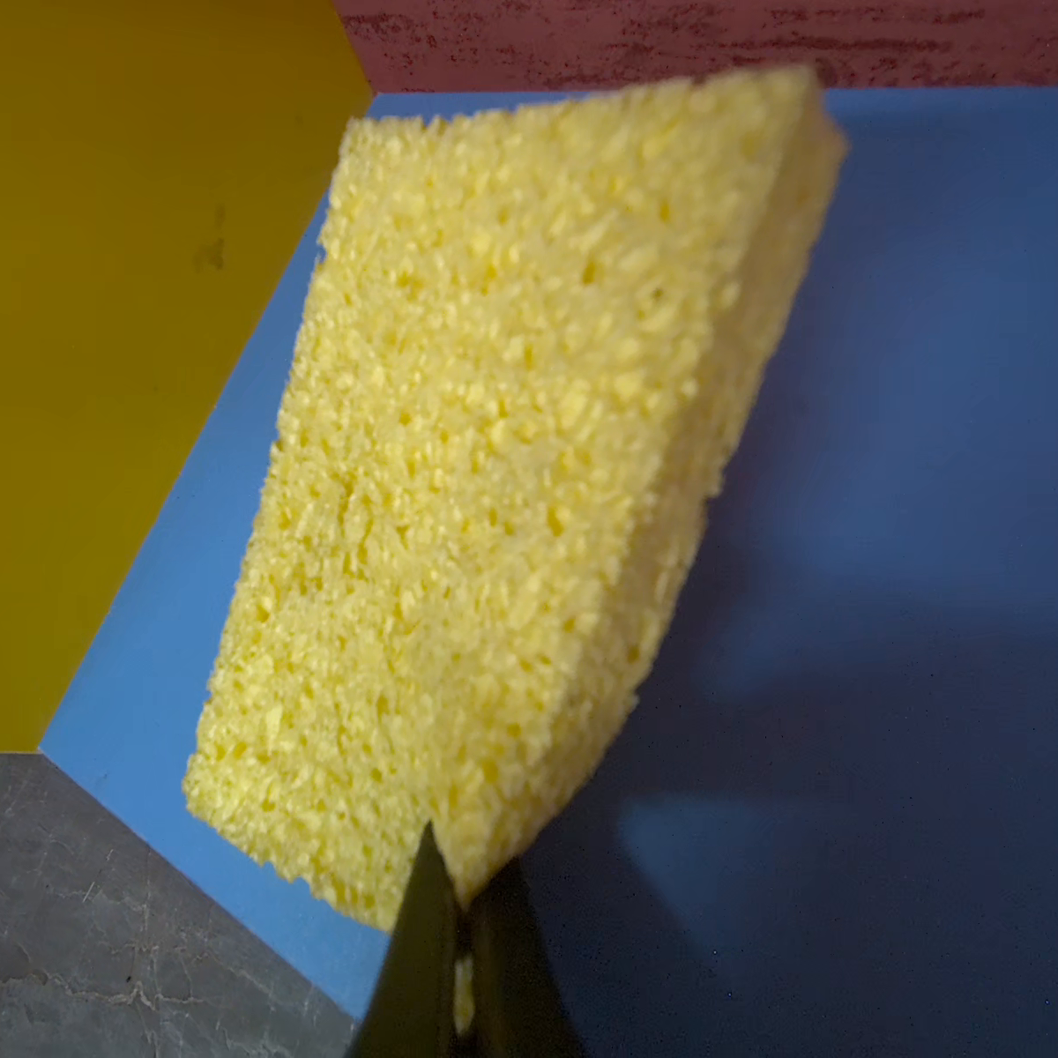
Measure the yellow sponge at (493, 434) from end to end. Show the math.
Actual size ≈ 11.7 cm
Edge pixels: (329, 903), (613, 95)
Apparent size = √((613 - 329)² + (903 - 95)²) = 856 px
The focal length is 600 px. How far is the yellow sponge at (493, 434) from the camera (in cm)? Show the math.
Distance from the camera = focal length · actual size / apparent size = 600 · 11.7 / 856 = 8.2 cm
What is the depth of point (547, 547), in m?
0.07
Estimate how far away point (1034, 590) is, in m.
0.09
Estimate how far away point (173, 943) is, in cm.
27.0
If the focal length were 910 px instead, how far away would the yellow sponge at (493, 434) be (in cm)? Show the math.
Distance from the camera = focal length · actual size / apparent size = 910 · 11.7 / 856 = 12.4 cm
